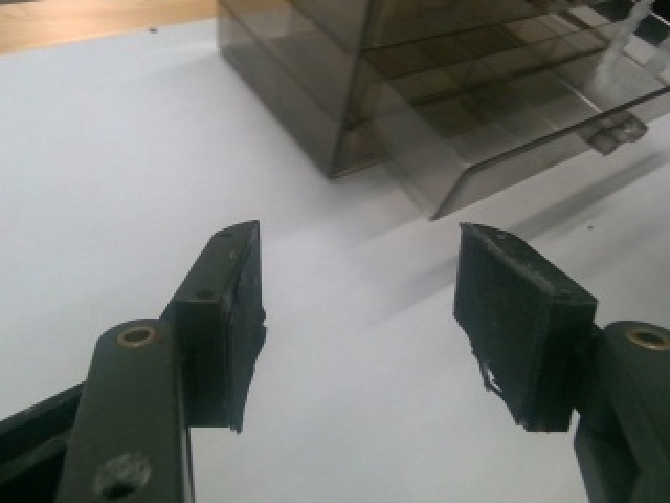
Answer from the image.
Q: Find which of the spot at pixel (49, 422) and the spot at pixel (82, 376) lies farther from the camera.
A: The spot at pixel (82, 376).
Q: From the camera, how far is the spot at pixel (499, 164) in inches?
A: 7.1 inches.
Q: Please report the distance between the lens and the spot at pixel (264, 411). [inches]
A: 6.5 inches.
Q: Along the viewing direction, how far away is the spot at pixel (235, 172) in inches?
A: 9.3 inches.
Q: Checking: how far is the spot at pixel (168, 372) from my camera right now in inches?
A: 2.4 inches.
